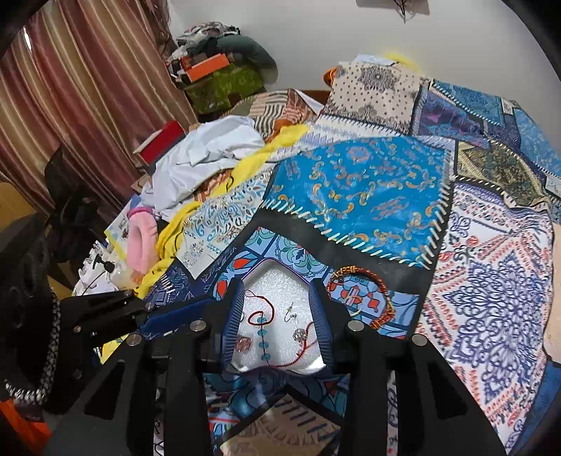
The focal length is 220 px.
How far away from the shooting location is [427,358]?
0.168 feet

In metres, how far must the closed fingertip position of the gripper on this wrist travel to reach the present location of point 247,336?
0.058

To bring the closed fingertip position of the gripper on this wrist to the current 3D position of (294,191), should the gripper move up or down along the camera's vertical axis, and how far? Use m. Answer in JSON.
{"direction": "up", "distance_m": 0.085}

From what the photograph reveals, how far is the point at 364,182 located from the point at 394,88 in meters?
0.360

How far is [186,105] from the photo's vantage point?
55.95 inches

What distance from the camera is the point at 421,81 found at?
0.362m

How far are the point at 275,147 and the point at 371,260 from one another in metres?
0.331

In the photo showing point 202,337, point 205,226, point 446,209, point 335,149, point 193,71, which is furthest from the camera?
point 193,71

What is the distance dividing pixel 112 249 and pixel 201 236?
660mm

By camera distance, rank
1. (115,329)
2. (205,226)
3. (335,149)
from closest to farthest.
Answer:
(115,329)
(335,149)
(205,226)

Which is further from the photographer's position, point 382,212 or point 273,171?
point 273,171

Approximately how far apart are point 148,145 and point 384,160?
1.074 meters

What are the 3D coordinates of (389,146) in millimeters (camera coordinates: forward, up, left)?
(275, 129, -175)

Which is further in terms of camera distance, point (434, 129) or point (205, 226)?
point (434, 129)

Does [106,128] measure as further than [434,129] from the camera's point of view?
Yes

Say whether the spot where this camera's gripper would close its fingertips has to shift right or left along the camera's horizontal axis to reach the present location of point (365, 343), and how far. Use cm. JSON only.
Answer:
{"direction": "right", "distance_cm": 3.2}

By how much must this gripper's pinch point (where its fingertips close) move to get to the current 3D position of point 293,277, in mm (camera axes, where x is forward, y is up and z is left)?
(47, -1, -16)

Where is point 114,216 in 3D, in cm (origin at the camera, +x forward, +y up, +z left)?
(139.0, 12.8, 126.8)

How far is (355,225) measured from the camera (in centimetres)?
22.4

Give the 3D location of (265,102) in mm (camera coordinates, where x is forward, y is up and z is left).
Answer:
(894, 612, 35)

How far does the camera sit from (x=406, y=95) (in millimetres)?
371

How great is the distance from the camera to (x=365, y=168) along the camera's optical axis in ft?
0.835

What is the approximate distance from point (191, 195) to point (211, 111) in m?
1.130

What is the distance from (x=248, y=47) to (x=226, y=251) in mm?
1508

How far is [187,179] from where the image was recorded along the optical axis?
24.73 inches

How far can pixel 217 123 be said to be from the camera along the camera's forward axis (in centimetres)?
80.5

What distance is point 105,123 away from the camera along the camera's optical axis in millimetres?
1067
